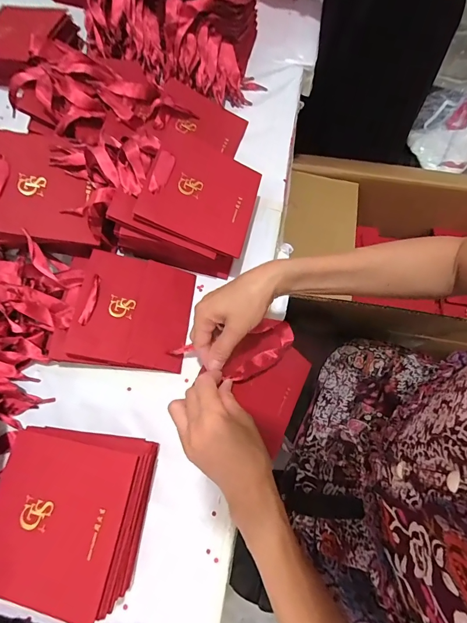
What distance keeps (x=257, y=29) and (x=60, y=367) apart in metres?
0.705

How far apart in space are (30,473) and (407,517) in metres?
0.348

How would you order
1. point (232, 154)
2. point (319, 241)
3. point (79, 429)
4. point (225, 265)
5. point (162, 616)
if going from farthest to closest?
point (319, 241) → point (232, 154) → point (225, 265) → point (79, 429) → point (162, 616)

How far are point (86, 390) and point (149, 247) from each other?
0.201 m

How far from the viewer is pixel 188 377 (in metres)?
0.450

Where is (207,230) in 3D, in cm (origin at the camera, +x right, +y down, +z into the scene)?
(-3.3, -10.2, 44.7)

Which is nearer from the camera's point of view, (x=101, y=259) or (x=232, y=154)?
(x=101, y=259)

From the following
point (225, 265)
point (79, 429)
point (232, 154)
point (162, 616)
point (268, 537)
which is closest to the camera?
point (268, 537)

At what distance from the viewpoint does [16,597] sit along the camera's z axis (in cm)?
31.6

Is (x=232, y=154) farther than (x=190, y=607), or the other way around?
(x=232, y=154)

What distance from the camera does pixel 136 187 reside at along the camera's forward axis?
0.431m

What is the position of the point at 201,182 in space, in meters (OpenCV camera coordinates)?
(-0.041, -0.168, 0.462)

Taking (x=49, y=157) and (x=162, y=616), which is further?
(x=49, y=157)

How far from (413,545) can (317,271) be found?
0.800ft

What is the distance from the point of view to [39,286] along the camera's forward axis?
1.522 ft

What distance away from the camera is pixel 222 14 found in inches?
22.02

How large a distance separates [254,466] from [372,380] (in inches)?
10.65

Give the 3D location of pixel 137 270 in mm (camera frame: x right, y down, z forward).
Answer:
(-126, -54, 467)

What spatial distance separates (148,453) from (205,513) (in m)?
0.102

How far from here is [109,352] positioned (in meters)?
0.425

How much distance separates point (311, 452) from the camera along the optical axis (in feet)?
1.622

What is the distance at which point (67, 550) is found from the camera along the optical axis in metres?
0.326

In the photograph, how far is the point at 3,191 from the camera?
0.437 m
